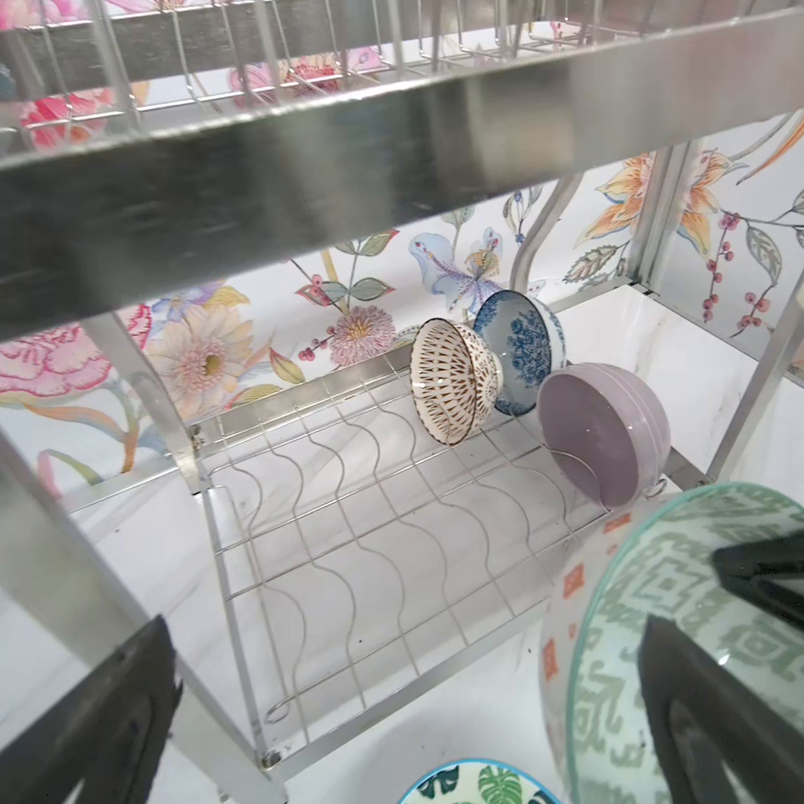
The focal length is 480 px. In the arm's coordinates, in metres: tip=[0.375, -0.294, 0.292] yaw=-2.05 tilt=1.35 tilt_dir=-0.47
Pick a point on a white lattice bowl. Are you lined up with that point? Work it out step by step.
White lattice bowl: at (454, 367)
Spot straight below the gripper: below the image
Gap right in the image ~ 0.047 m
Gap up in the image ~ 0.355 m
Image right, in the arm's axes = (cos(yaw), sin(yaw)) = (cos(-2.05), sin(-2.05)) = (-0.461, -0.887)
Image up, in the arm's axes = (-sin(yaw), cos(yaw)) = (0.887, -0.461)
Move = gap right * image right + gap up * image up = 0.047 * (-0.461, -0.887) + 0.355 * (0.887, -0.461) = (0.293, -0.205) m
Goal = tip + move = (0.375, -0.294) + (0.293, -0.205) = (0.668, -0.499) m
Length of the move = sqrt(0.293**2 + (-0.205)**2) = 0.358 m
Lined up (within 0.02 m)? 0.358 >= 0.02, so no
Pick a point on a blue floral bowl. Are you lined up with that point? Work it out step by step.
Blue floral bowl: at (520, 329)
Spot straight below the gripper: below the image
Gap right in the image ~ 0.121 m
Gap up in the image ~ 0.387 m
Image right, in the arm's axes = (cos(yaw), sin(yaw)) = (cos(-2.05), sin(-2.05)) = (-0.461, -0.887)
Image up, in the arm's axes = (-sin(yaw), cos(yaw)) = (0.887, -0.461)
Move = gap right * image right + gap up * image up = 0.121 * (-0.461, -0.887) + 0.387 * (0.887, -0.461) = (0.287, -0.286) m
Goal = tip + move = (0.375, -0.294) + (0.287, -0.286) = (0.662, -0.580) m
Length of the move = sqrt(0.287**2 + (-0.286)**2) = 0.405 m
Lined up (within 0.02 m)? 0.405 >= 0.02, so no
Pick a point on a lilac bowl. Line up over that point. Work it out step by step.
Lilac bowl: at (605, 422)
Spot straight below the gripper: below the image
Gap right in the image ~ 0.150 m
Gap up in the image ~ 0.220 m
Image right, in the arm's axes = (cos(yaw), sin(yaw)) = (cos(-2.05), sin(-2.05)) = (-0.461, -0.887)
Image up, in the arm's axes = (-sin(yaw), cos(yaw)) = (0.887, -0.461)
Move = gap right * image right + gap up * image up = 0.150 * (-0.461, -0.887) + 0.220 * (0.887, -0.461) = (0.126, -0.234) m
Goal = tip + move = (0.375, -0.294) + (0.126, -0.234) = (0.501, -0.528) m
Length of the move = sqrt(0.126**2 + (-0.234)**2) = 0.266 m
Lined up before moving (within 0.02 m)? 0.266 >= 0.02, so no
